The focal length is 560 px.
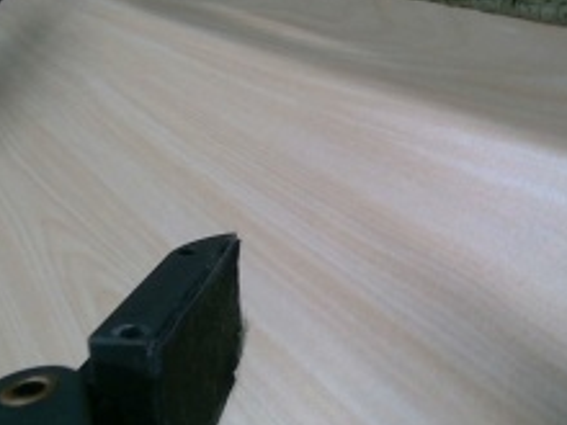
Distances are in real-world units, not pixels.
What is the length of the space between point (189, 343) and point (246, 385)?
118mm

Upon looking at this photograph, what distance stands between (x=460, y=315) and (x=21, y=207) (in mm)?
282

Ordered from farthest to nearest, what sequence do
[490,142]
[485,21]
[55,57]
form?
[55,57]
[485,21]
[490,142]

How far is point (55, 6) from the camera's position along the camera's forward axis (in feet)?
1.640

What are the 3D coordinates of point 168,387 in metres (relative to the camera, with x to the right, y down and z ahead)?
(-0.014, 0.022, 0.071)

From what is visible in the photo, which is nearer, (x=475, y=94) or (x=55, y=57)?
(x=475, y=94)

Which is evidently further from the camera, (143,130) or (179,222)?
(143,130)

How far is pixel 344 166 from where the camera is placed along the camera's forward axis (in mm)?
210

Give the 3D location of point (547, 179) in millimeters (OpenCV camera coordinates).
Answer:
(78, -10, 158)

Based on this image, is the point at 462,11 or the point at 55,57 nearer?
the point at 462,11

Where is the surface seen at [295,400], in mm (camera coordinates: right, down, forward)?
(4, 59, 174)

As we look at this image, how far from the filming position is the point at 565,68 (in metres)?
0.172

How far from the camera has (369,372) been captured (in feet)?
0.533

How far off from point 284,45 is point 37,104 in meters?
0.222

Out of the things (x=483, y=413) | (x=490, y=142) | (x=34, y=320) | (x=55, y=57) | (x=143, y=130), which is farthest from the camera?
(x=55, y=57)

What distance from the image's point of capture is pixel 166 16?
36.4 cm

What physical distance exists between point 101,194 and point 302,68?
12.5 centimetres

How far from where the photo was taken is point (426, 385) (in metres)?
0.151

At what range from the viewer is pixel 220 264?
90 mm

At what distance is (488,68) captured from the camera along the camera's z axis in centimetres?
19.1

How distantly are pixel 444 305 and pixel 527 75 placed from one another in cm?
8.3

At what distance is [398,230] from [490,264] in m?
0.035

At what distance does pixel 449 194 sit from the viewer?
0.577 ft
